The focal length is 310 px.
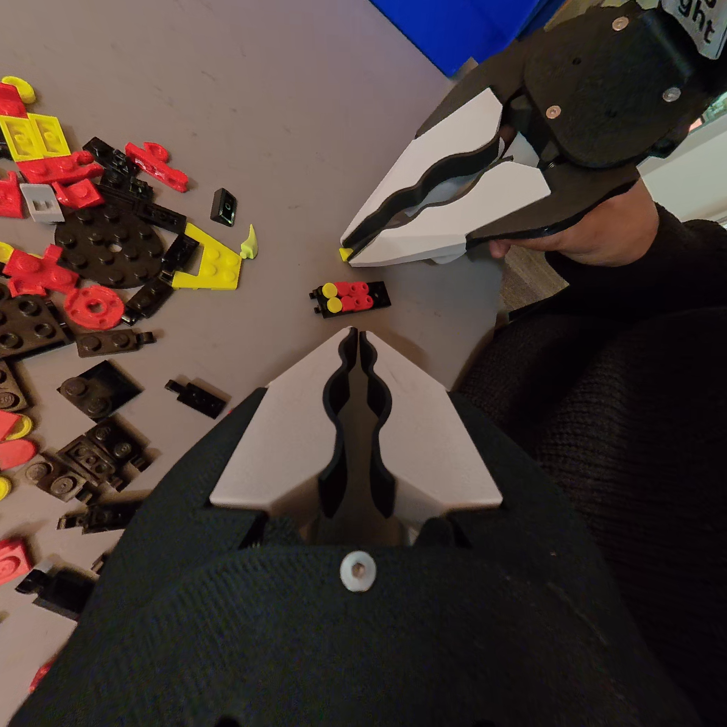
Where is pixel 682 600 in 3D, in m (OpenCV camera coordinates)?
(0.119, 0.089, 0.114)

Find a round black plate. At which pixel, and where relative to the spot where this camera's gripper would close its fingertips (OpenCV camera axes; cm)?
(108, 245), offset (-9.8, -3.1, -3.5)

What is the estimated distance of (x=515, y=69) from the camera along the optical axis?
146 millimetres

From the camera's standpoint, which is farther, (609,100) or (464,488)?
(609,100)

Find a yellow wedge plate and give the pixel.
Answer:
(210, 264)

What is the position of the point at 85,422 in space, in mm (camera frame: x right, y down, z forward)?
(-94, 20, 104)

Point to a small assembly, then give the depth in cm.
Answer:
(351, 298), 16.6 cm

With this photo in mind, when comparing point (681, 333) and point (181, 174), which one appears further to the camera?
point (681, 333)

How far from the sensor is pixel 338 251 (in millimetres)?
180

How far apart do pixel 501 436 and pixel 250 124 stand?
19.7cm

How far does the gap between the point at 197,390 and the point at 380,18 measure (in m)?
0.339

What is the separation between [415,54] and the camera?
0.275m

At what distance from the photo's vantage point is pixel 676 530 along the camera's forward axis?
0.125 metres

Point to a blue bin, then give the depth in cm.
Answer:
(452, 27), 26.1 cm

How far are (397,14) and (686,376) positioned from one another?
0.346 meters

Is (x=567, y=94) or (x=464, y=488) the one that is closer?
(x=464, y=488)

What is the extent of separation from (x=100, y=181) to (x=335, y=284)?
10.2 centimetres

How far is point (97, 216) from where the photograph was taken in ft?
0.380

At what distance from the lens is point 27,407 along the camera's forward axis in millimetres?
96

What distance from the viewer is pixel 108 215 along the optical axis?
116 millimetres

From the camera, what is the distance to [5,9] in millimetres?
115
